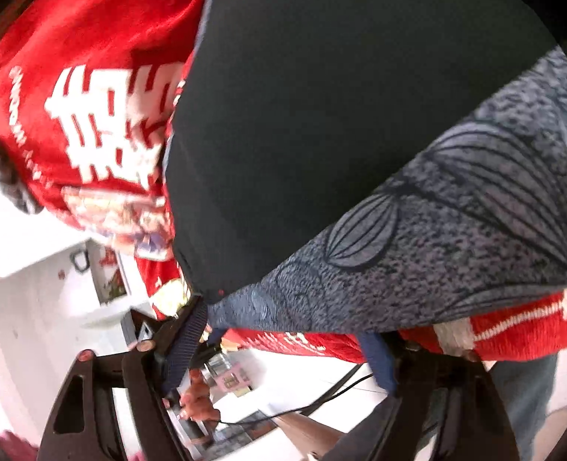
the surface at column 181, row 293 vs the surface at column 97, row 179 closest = surface at column 97, row 179
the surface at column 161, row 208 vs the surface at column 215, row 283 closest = surface at column 215, row 283
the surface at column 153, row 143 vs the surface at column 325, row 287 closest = surface at column 325, row 287
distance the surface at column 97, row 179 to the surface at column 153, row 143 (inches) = 8.9
